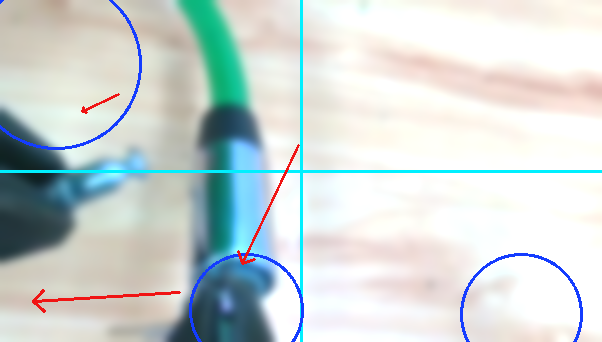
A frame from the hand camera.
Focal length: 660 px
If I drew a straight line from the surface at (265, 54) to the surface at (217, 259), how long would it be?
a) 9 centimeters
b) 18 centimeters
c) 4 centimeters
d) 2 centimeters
b
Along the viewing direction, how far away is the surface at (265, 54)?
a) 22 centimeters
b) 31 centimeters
b
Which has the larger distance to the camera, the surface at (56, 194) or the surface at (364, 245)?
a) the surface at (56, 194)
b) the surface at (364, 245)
b
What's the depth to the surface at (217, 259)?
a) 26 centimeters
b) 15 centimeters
b
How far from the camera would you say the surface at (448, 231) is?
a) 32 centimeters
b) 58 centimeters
a
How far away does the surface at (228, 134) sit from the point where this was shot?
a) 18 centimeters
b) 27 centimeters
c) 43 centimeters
a
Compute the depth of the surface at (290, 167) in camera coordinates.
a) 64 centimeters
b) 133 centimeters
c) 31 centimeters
c
